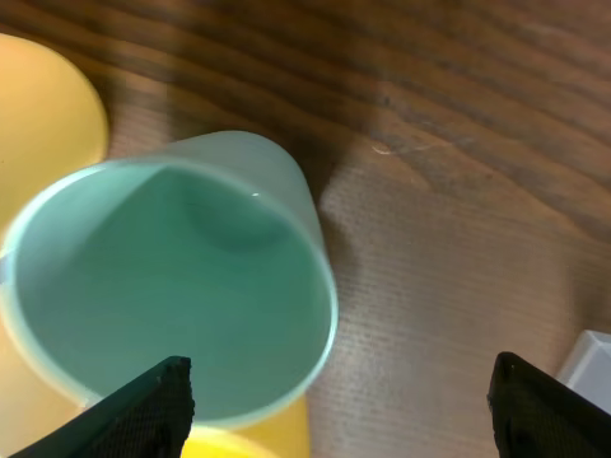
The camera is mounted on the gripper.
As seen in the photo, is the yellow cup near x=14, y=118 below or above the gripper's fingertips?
above
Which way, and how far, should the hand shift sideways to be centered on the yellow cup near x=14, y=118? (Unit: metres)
left 0.079 m
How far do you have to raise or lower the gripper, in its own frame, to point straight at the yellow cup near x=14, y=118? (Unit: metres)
up 0.052 m
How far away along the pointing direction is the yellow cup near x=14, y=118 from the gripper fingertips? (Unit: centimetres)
about 3.4 cm
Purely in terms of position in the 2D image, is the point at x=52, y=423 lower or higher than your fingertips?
lower
